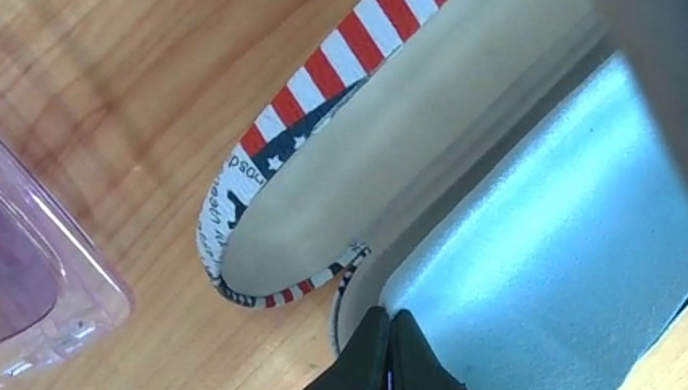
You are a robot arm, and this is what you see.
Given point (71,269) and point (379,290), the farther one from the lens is point (379,290).
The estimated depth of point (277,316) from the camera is 170 mm.
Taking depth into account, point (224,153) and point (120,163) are 23 mm apart.
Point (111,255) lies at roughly 158 mm from the camera.
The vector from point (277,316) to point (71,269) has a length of 54 mm.
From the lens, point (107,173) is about 155 mm away.
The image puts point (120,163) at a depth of 155 mm.
